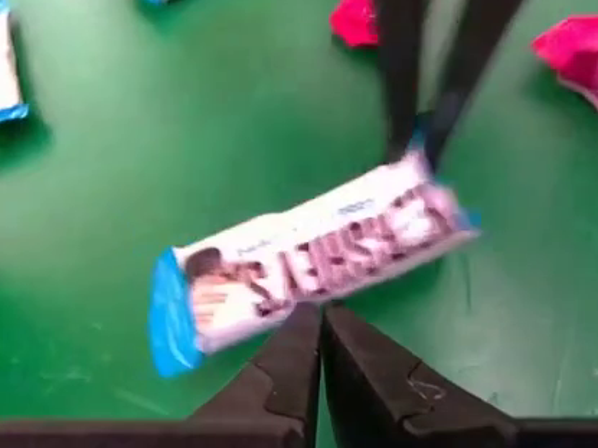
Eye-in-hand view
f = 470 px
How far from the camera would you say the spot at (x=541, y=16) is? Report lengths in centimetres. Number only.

17.5

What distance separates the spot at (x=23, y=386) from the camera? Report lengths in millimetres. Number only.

150

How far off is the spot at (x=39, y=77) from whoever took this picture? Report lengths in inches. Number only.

8.5

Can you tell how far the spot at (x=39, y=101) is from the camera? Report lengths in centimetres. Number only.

20.8

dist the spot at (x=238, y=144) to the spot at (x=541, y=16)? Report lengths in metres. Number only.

0.120

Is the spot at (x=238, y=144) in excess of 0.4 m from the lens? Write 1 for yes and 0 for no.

0

